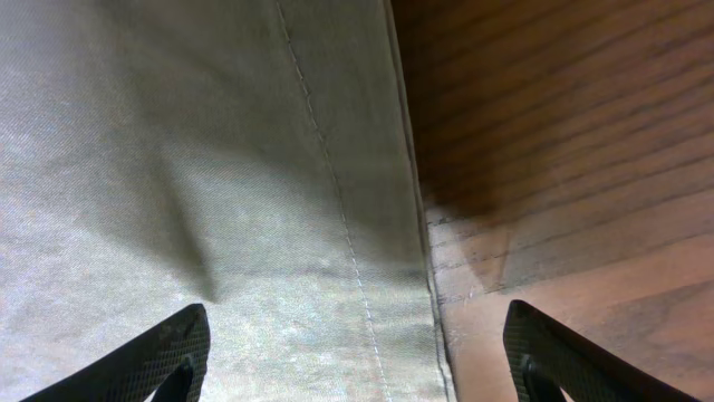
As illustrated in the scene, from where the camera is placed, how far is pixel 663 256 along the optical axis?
0.314ft

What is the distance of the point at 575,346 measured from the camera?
68 mm

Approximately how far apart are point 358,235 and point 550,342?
0.05 m

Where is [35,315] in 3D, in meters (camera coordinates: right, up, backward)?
(-0.100, -0.036, -0.113)

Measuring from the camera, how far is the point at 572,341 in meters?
0.07

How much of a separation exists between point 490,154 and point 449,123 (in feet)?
0.04

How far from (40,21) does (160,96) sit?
0.03 metres

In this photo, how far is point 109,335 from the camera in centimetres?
11.6

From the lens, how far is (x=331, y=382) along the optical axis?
0.405 feet

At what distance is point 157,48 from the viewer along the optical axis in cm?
7.5

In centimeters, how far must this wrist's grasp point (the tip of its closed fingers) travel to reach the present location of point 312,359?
3.2

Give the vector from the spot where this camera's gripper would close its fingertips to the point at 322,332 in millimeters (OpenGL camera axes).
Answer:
(-9, -6, -18)

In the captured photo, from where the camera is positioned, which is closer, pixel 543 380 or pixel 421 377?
pixel 543 380

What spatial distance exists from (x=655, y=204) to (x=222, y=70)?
10.7cm

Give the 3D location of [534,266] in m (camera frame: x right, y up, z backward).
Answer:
(0.049, -0.018, -0.098)

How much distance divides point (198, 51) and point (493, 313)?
0.10 metres

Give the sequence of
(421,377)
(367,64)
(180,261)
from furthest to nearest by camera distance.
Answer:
(421,377)
(180,261)
(367,64)

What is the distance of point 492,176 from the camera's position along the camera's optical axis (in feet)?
0.28

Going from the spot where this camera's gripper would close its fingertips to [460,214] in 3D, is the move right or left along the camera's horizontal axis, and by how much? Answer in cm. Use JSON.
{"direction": "right", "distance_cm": 2.7}

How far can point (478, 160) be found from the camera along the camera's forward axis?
8.4cm

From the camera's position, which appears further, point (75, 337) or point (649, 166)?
point (75, 337)

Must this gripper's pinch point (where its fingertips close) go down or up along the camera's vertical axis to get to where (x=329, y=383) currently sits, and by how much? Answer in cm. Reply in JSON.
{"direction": "down", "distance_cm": 2.8}

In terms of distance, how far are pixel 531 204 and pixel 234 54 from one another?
7.7 centimetres

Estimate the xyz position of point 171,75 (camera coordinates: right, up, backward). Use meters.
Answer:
(-0.039, 0.027, -0.077)

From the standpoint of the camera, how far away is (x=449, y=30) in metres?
0.07

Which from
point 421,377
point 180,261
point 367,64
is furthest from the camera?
point 421,377

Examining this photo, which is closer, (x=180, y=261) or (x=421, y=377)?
(x=180, y=261)
